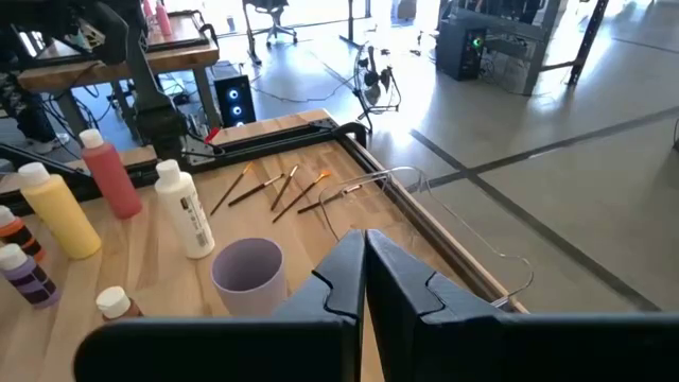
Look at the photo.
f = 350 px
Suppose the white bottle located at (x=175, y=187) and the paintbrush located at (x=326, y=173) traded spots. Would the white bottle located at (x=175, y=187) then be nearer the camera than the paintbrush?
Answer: no
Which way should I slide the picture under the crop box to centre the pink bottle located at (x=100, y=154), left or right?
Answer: right
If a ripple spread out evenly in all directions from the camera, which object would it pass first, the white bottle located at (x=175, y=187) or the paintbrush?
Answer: the white bottle
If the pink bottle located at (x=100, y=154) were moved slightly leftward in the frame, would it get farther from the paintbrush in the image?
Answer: yes
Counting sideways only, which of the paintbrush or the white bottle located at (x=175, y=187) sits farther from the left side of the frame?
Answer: the paintbrush
